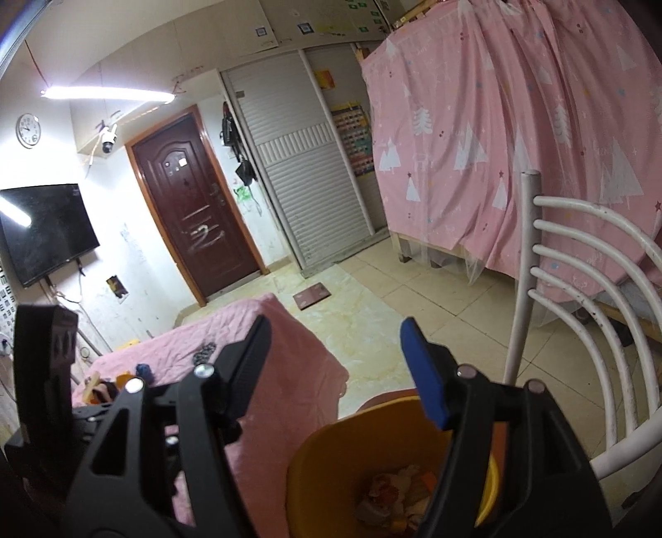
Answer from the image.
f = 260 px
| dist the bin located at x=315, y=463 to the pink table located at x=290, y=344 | 0.2 m |
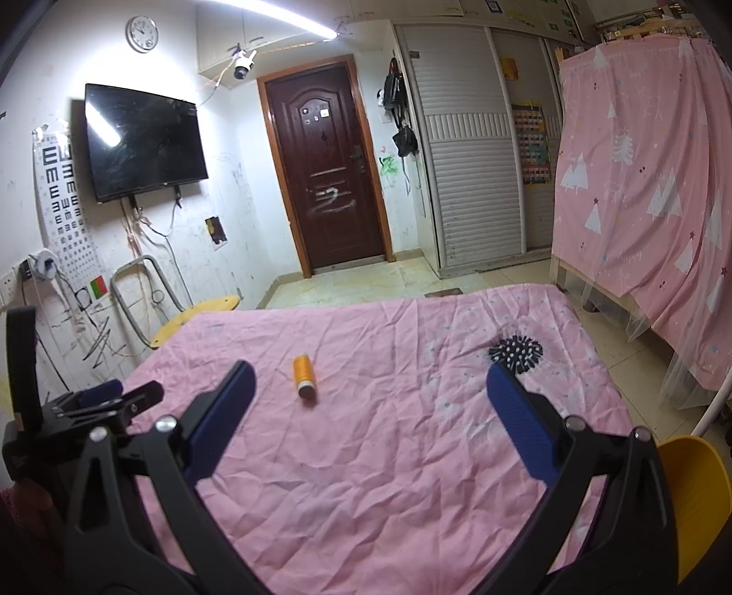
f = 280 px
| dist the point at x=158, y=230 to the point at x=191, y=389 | 1.3 m |
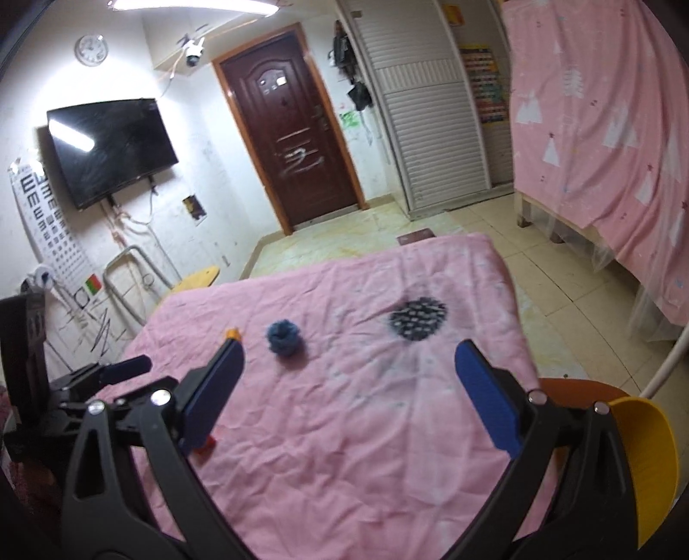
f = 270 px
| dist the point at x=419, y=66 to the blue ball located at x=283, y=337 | 2.0 m |
